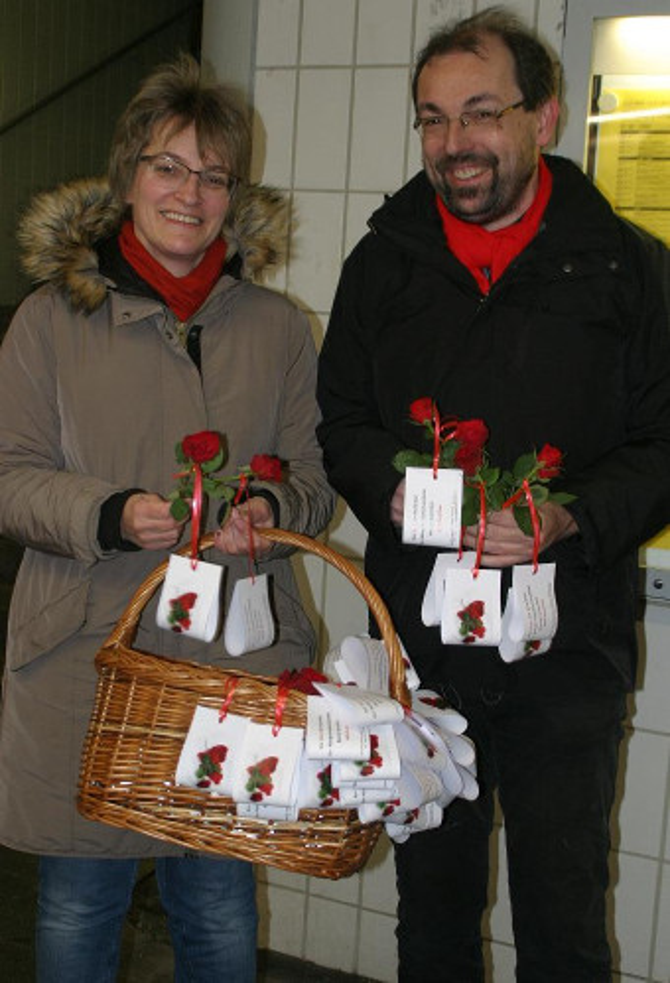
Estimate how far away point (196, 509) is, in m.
1.545
